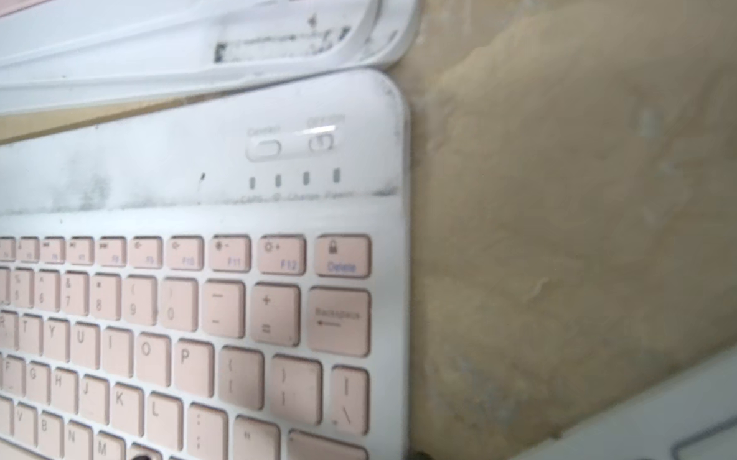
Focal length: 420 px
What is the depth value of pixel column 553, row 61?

3.7 inches or so.

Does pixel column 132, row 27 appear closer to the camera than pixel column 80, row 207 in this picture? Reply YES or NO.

YES.

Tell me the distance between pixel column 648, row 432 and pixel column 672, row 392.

My estimate is 0.3 inches.

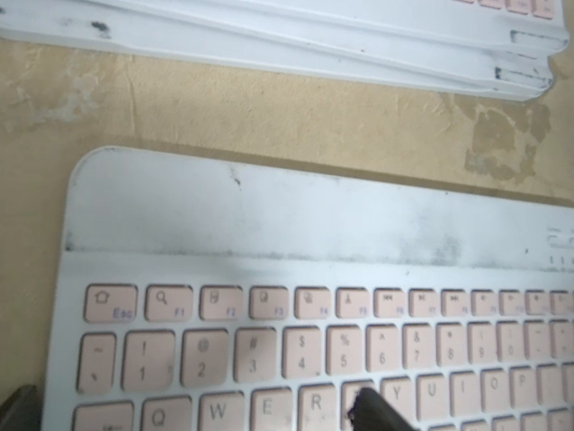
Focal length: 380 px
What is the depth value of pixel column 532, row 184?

7.8 inches or so.

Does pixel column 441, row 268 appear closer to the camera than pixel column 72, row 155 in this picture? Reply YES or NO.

NO.

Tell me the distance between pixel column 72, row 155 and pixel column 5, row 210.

My estimate is 0.8 inches.

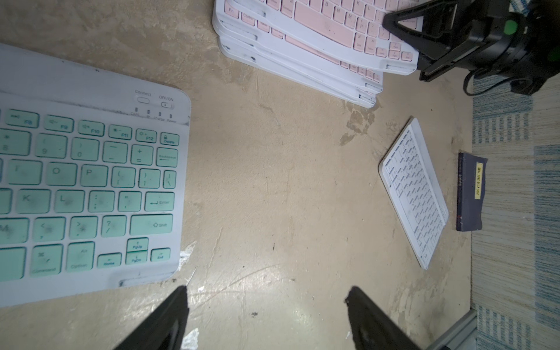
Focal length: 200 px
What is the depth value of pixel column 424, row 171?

14.8 inches or so.

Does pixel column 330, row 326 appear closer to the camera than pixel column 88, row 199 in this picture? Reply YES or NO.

NO.

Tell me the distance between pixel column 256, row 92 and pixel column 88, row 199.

My estimate is 6.2 inches.

